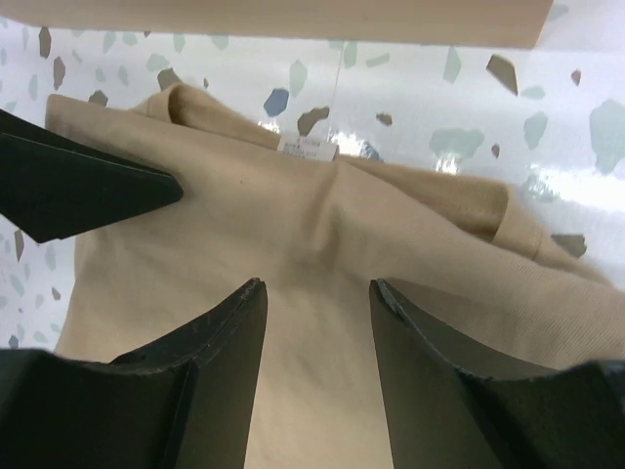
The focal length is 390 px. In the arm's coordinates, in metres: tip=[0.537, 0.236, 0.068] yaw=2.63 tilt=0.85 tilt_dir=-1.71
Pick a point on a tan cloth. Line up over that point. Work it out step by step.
Tan cloth: at (317, 229)
Going straight down, the gripper lands at: (336, 276)
Offset right in the picture ≈ -0.007 m
Offset up in the picture ≈ 0.020 m
Picture right, in the arm's axes = (cos(yaw), sin(yaw)) = (cos(2.63), sin(2.63)) = (-0.872, 0.490)
Picture up, in the arm's axes = (-sin(yaw), cos(yaw)) = (-0.490, -0.872)
Move = offset right * picture right + offset up * picture up = -0.007 * (-0.872, 0.490) + 0.020 * (-0.490, -0.872) = (-0.004, -0.021) m
Target = tip + move = (0.537, 0.236) + (-0.004, -0.021) = (0.533, 0.215) m
Distance to move = sqrt((-0.004)^2 + (-0.021)^2) = 0.021 m
Lined up before the move (within 0.02 m)? 0.021 >= 0.02, so no
